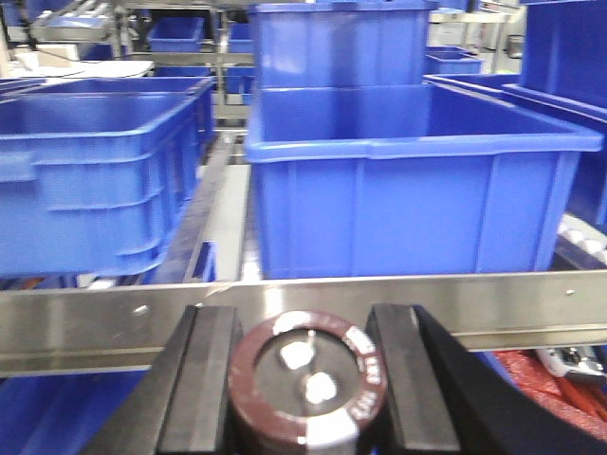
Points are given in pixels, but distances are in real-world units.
Point (284,336) lies at a distance from point (272,214) of about 37 cm.
The vector from point (352,147) to point (320,378) has a length of 35 cm.
In this image, the depth of point (124,162) is roughly 47 cm.
The camera sees point (518,198) at a depth of 49 cm.
In terms of distance to the camera, between point (320,378) and point (544,31) the larger belongs to point (544,31).
Measured from the camera, point (352,147) is 42 cm away.
Looking through the camera, point (272,214) is about 47 cm away.
